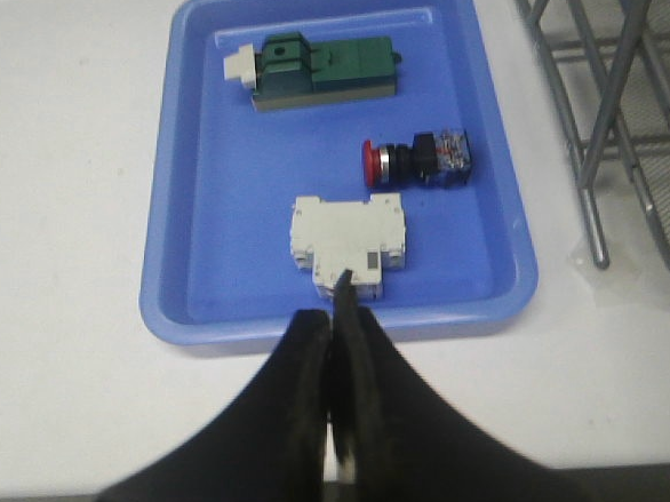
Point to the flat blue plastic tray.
(194,137)

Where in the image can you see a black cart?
I don't see the black cart anywhere in the frame.

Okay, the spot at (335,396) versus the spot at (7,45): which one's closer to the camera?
I'd say the spot at (335,396).

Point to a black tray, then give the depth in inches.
No black tray in view, so I can't say.

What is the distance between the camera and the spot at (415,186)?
It's 16.7 inches away.

